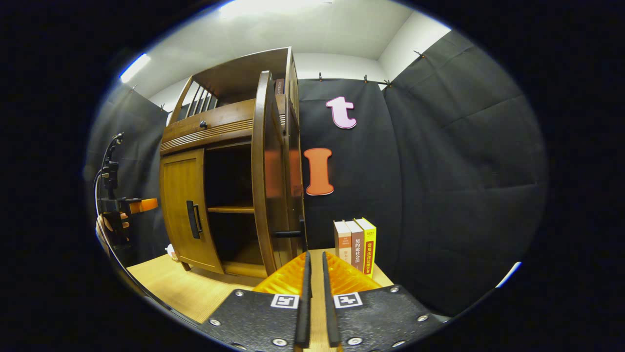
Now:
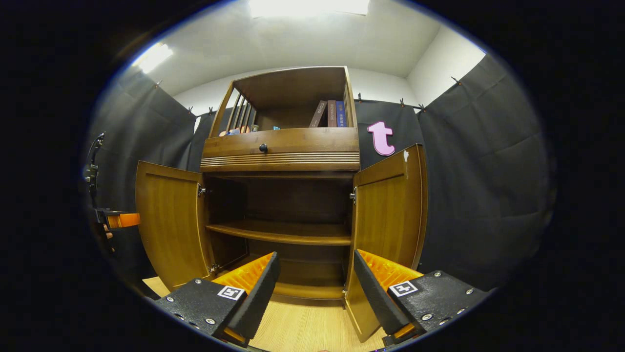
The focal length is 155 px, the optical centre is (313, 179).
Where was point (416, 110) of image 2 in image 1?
[381, 86]
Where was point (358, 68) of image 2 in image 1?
[325, 53]
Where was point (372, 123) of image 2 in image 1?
[331, 98]
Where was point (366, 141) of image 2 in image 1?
[324, 116]
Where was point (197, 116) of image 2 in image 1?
[169, 112]
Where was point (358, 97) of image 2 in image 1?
[319, 76]
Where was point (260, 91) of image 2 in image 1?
[216, 80]
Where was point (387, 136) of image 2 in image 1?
[348, 109]
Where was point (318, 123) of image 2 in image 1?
hidden
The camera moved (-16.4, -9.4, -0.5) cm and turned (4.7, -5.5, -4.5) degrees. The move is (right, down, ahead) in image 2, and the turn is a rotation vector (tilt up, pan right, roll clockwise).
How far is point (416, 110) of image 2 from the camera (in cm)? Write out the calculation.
Match in image 1: (381, 86)
Lens distortion: too large to triangulate
Depth by eye ≈ 110.7 cm
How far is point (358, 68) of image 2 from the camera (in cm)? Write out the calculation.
Match in image 1: (325, 53)
Lens distortion: too large to triangulate
Depth by eye ≈ 180.2 cm
